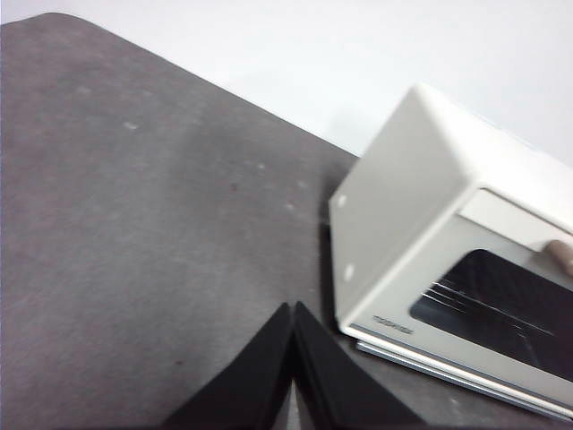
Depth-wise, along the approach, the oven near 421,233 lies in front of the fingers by 17 cm.
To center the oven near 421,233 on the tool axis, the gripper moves 9 cm right and 5 cm down.
